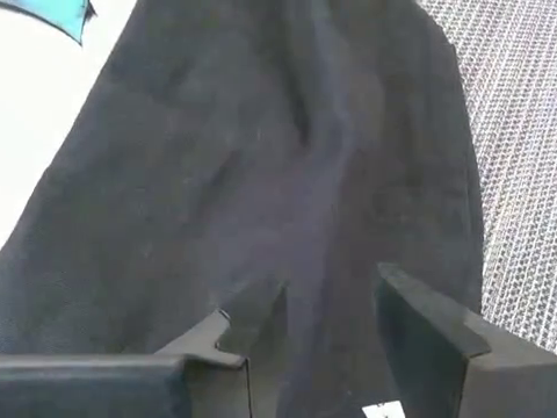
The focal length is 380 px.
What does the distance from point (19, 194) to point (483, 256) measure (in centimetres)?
22.9

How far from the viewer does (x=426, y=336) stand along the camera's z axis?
0.230 feet

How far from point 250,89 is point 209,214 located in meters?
0.066

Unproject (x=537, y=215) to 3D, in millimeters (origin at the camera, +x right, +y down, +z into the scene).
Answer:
(168, 4, 233)

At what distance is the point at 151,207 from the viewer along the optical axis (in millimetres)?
158

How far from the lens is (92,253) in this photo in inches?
5.79

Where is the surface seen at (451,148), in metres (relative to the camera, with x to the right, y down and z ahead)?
(0.103, -0.036, 0.219)

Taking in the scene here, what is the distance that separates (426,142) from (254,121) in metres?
0.101

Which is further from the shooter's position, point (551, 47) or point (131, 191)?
point (551, 47)

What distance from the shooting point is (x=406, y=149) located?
20.6 cm

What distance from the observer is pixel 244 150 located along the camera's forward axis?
0.177 m

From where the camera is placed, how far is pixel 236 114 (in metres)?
0.180

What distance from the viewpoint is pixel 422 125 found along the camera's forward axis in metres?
0.214

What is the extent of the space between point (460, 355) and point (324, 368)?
11.2 cm

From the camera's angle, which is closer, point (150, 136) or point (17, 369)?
point (17, 369)

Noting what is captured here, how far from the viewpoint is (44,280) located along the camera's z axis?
0.460 feet

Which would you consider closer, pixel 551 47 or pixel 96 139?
pixel 96 139

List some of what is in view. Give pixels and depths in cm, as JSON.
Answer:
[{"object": "cloth", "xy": [272, 174], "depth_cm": 17.8}]
